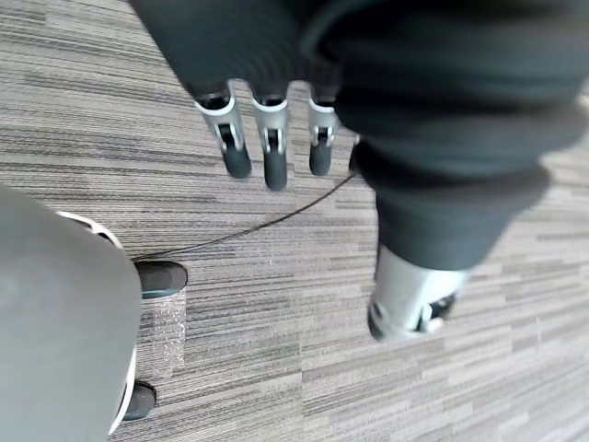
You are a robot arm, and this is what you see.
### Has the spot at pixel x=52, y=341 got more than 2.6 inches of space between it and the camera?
Yes.

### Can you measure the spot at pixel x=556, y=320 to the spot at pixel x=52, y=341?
Roughly 62.6 inches.

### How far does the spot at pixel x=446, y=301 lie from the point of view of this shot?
Roughly 5.4 inches.

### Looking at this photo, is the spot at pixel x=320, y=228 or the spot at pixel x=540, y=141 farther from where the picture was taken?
The spot at pixel x=320, y=228.

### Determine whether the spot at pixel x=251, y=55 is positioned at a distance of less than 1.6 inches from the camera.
No.

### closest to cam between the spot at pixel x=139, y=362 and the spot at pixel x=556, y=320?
The spot at pixel x=139, y=362.

